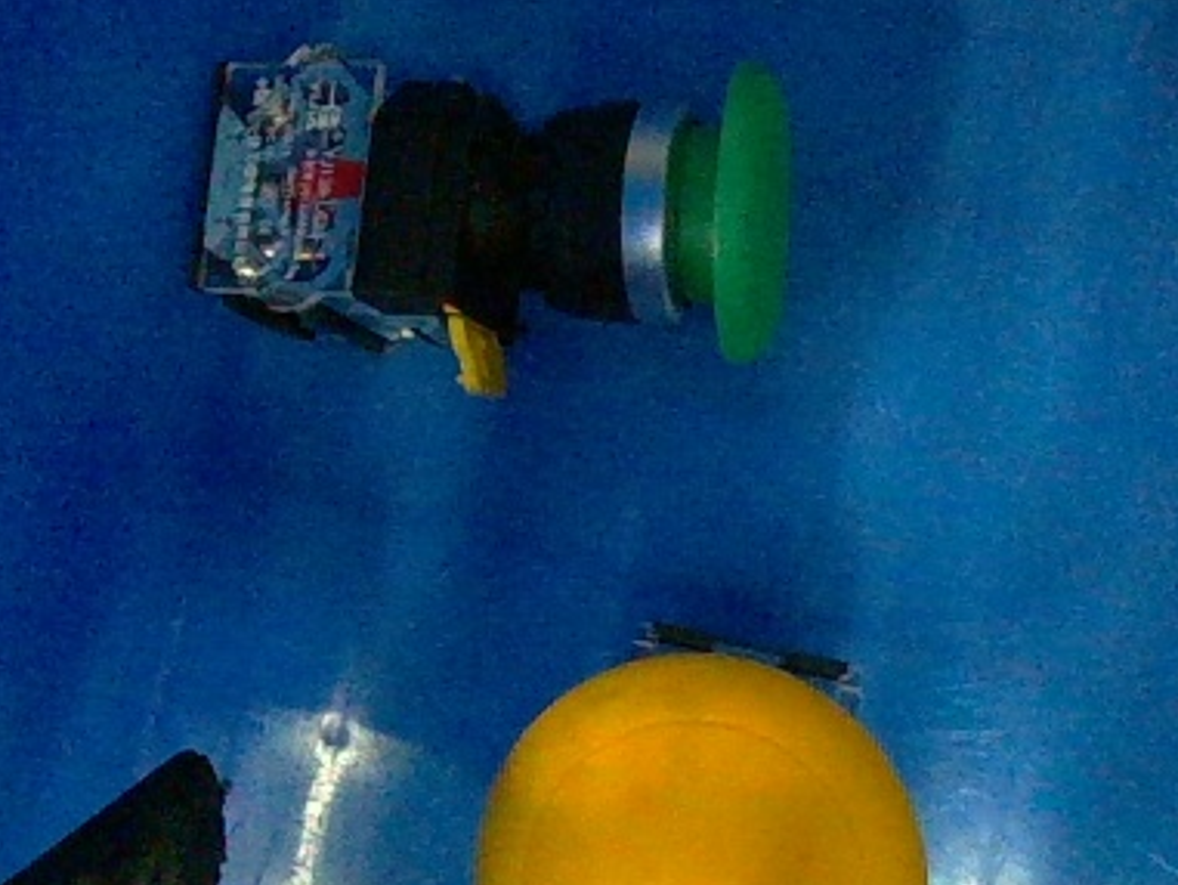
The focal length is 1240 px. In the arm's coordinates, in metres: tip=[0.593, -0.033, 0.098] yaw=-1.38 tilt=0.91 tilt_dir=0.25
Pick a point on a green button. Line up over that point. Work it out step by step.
Green button: at (548, 199)
Where the gripper would land: (709, 785)
Gap right in the image: about -0.017 m
Gap up in the image: about 0.075 m
Image right, in the arm's axes = (cos(yaw), sin(yaw)) = (cos(-1.38), sin(-1.38)) = (0.190, -0.982)
Image up, in the arm's axes = (-sin(yaw), cos(yaw)) = (0.982, 0.190)
Move = gap right * image right + gap up * image up = -0.017 * (0.190, -0.982) + 0.075 * (0.982, 0.190) = (0.070, 0.031) m
New position = tip + move = (0.593, -0.033) + (0.070, 0.031) = (0.663, -0.002) m
Length of the move = sqrt(0.070^2 + 0.031^2) = 0.077 m
Lined up before the move (within 0.02 m)? 0.077 >= 0.02, so no
